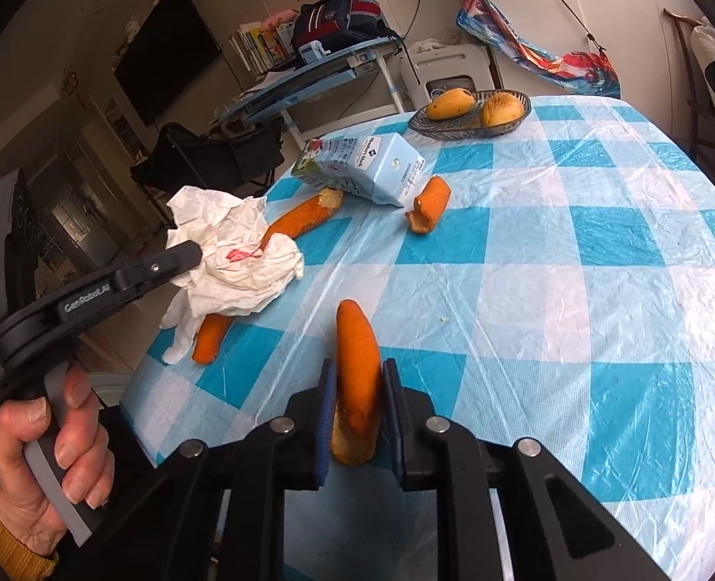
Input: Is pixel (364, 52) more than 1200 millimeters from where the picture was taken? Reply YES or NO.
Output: NO.
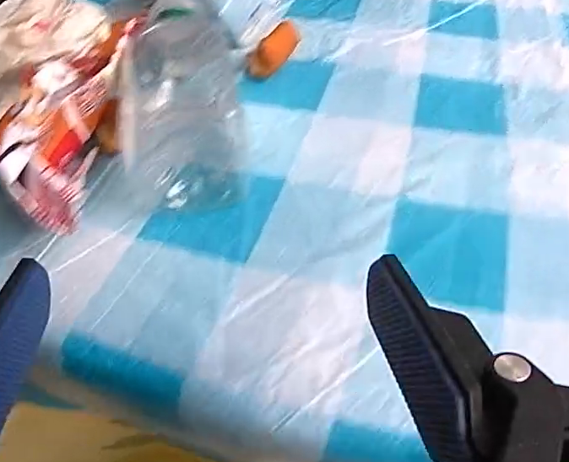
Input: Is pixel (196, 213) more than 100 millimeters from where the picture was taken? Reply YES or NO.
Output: YES.
